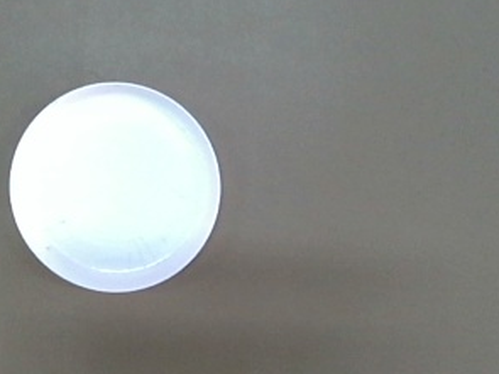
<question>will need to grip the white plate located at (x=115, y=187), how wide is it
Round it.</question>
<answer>7 in</answer>
